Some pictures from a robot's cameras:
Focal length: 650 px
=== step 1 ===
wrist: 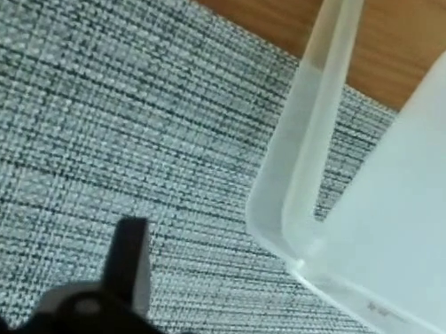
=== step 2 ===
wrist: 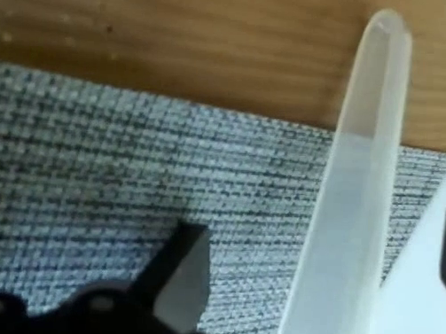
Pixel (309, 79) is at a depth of 164 millimetres.
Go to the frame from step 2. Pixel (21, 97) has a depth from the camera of 111 millimetres.
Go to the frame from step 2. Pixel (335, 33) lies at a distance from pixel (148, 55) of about 57 millimetres.
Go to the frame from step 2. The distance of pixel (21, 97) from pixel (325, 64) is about 83 millimetres.
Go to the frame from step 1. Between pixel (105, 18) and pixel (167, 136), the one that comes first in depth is pixel (105, 18).
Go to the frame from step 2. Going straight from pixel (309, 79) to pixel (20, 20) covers 80 millimetres.
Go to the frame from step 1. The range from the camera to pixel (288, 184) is 260 millimetres.
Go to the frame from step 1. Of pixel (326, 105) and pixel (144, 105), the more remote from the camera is pixel (326, 105).
